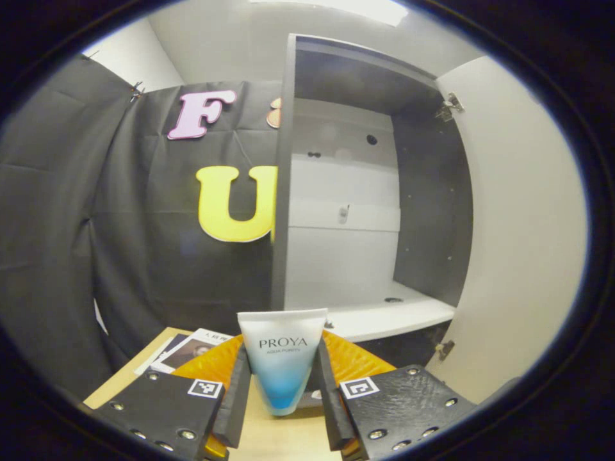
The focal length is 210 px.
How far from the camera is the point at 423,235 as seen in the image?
0.499 metres

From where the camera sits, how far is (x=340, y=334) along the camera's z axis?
0.276 meters

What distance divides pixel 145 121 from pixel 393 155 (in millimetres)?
1123

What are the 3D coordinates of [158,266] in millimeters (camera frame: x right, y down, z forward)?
(-561, 154, 617)

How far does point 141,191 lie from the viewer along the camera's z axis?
0.618m

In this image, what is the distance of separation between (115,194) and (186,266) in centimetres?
48.7

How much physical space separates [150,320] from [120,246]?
37.5 cm

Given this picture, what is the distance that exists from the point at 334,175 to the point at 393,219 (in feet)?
0.802

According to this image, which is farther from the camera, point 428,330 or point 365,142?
point 365,142

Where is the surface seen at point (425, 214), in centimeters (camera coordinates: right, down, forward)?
(32.4, -4.9, 49.5)

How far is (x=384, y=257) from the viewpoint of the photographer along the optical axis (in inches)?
24.03

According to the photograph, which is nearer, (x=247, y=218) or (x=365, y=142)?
(x=365, y=142)

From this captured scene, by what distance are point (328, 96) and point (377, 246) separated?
56.4 cm

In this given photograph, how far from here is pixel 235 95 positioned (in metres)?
0.764

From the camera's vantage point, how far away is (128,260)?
572 mm

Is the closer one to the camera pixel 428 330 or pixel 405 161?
pixel 428 330

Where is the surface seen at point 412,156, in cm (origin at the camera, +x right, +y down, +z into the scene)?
(33.1, -25.7, 53.8)

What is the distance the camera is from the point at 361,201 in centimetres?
59.4

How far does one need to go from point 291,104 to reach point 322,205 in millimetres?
373

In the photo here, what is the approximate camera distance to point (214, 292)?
66.8 cm

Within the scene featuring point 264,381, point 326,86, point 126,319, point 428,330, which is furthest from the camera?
point 126,319

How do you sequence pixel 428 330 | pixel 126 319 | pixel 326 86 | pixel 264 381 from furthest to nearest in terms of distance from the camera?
pixel 126 319 > pixel 326 86 > pixel 428 330 > pixel 264 381

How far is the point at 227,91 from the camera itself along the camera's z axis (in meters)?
0.754
